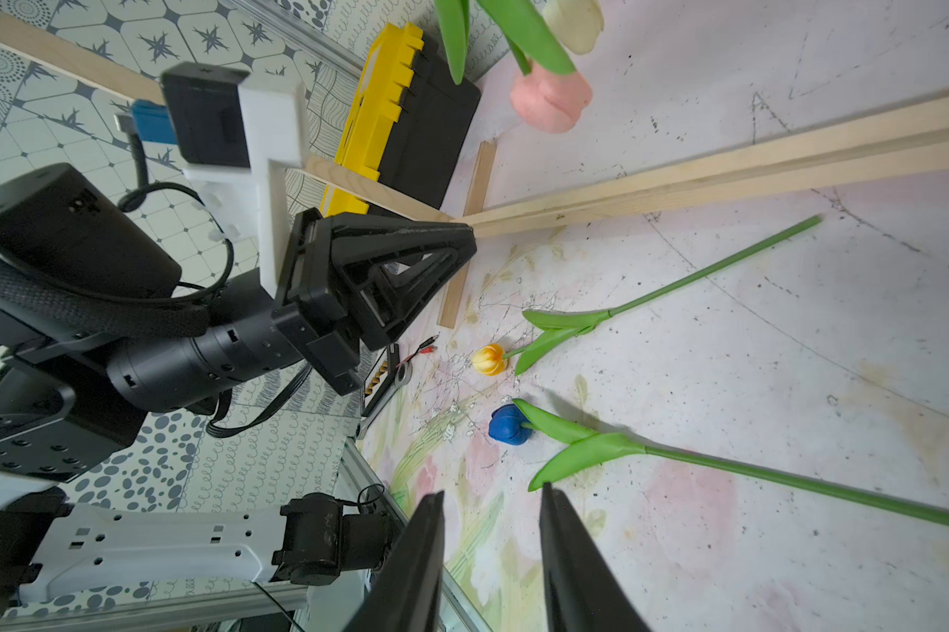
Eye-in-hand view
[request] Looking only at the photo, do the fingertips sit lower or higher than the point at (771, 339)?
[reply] lower
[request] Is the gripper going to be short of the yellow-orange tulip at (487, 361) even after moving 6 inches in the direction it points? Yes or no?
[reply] yes
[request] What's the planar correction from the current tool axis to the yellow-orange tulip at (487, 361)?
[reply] left 0.1 inches, then down 5.3 inches
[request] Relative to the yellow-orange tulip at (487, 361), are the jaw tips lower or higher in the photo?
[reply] lower
